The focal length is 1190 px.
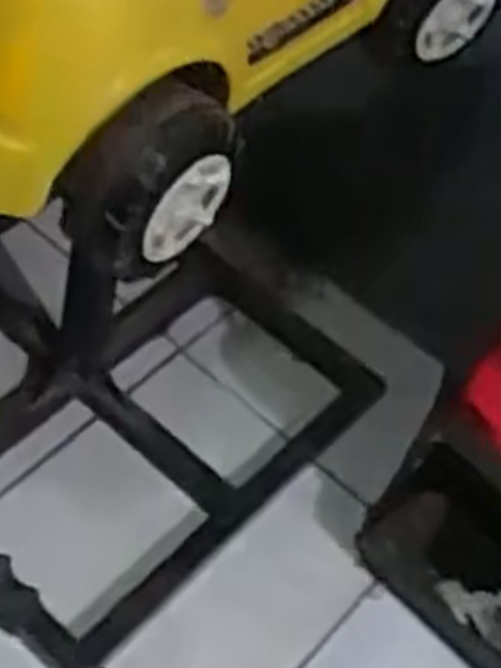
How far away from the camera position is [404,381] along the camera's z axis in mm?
1670

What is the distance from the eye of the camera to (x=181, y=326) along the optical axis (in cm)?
165.8

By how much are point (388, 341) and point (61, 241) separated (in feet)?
1.575

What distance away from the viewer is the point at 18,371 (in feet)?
5.188

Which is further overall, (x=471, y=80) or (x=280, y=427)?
(x=280, y=427)

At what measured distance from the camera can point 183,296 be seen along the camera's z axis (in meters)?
1.707

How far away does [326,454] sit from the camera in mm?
1600

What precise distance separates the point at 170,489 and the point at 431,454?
32.8cm

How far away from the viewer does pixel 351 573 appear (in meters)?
1.514

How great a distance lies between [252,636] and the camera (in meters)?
1.425

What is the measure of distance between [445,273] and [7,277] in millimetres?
596

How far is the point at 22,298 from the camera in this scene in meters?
1.620

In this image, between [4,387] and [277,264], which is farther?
[277,264]

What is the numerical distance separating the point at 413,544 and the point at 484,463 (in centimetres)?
13.8

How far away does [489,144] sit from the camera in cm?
140.1

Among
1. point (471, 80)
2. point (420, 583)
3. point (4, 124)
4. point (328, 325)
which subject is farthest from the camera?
point (328, 325)

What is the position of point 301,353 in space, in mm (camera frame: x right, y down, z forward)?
(71, 27, 1705)

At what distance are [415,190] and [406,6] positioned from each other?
43.5cm

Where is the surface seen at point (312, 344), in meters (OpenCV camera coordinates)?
(0.087, 0.014, 1.705)

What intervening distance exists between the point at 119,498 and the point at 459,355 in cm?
51.6

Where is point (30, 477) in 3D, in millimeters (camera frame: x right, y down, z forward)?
(-272, 177, 1475)

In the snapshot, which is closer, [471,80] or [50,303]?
[471,80]

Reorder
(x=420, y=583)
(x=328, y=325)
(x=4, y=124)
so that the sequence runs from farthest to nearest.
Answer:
1. (x=328, y=325)
2. (x=420, y=583)
3. (x=4, y=124)
